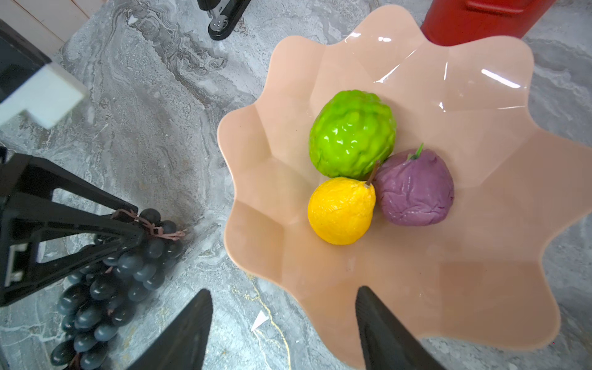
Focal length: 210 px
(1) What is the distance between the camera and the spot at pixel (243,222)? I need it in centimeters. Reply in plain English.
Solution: Along the camera's viewing axis, the spot at pixel (243,222) is 16.4 centimeters out.
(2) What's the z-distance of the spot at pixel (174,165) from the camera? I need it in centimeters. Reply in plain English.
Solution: The spot at pixel (174,165) sits 26.0 centimeters from the camera.
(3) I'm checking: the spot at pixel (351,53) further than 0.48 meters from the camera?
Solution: no
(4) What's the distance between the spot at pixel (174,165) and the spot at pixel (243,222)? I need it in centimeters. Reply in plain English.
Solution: The distance of the spot at pixel (174,165) from the spot at pixel (243,222) is about 14.9 centimeters.
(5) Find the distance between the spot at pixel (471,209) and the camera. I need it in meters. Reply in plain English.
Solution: In camera coordinates, the spot at pixel (471,209) has a depth of 0.162 meters.
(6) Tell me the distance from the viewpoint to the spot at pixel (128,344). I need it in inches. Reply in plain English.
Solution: The estimated depth of the spot at pixel (128,344) from the camera is 8.3 inches.
